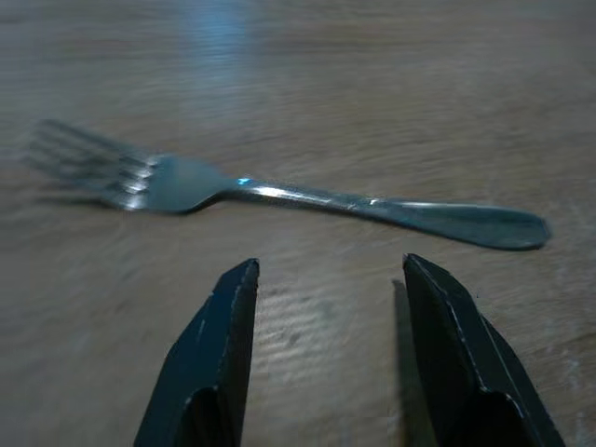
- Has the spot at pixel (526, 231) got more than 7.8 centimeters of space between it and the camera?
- Yes.
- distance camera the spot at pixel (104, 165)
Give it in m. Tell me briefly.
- The depth of the spot at pixel (104, 165) is 0.128 meters.
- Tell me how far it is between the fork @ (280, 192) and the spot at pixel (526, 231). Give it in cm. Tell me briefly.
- Between the fork @ (280, 192) and the spot at pixel (526, 231), the distance is 8.5 centimeters.
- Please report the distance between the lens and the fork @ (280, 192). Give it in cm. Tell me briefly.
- The range from the camera to the fork @ (280, 192) is 13.2 centimeters.
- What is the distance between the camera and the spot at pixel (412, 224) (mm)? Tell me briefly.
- The spot at pixel (412, 224) appears at a camera distance of 132 millimeters.
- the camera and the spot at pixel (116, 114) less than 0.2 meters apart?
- Yes.
